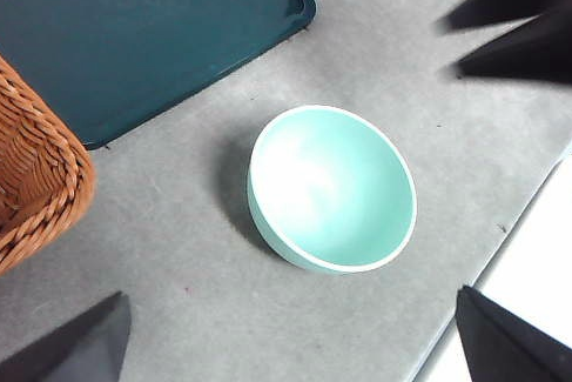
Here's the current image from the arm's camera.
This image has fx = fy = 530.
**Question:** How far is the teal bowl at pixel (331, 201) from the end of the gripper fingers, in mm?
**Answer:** It measures 290 mm.

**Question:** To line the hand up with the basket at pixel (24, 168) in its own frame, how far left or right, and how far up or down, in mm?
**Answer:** It's 152 mm left and 30 mm down in the gripper's frame.

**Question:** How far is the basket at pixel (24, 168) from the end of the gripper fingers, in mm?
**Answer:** It measures 235 mm.

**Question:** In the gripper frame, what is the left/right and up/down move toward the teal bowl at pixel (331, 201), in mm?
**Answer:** Go 27 mm right and 92 mm down.

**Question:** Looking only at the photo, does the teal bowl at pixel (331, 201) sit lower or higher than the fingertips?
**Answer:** The teal bowl at pixel (331, 201) is higher in the photo.

